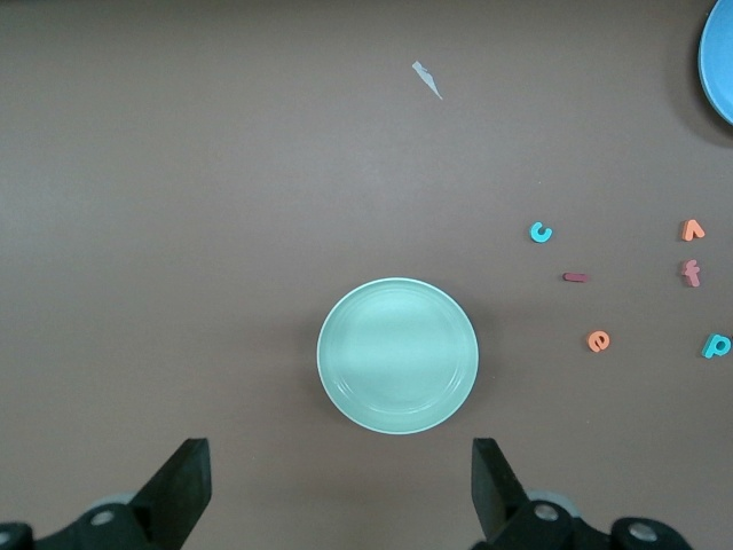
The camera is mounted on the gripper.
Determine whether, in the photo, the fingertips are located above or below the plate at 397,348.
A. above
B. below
B.
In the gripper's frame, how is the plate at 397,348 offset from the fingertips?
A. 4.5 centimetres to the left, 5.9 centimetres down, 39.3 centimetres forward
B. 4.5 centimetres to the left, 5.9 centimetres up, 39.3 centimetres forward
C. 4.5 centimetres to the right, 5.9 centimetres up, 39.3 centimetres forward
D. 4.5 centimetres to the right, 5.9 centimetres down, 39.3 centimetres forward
D.
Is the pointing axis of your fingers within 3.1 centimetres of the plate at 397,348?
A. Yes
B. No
B.
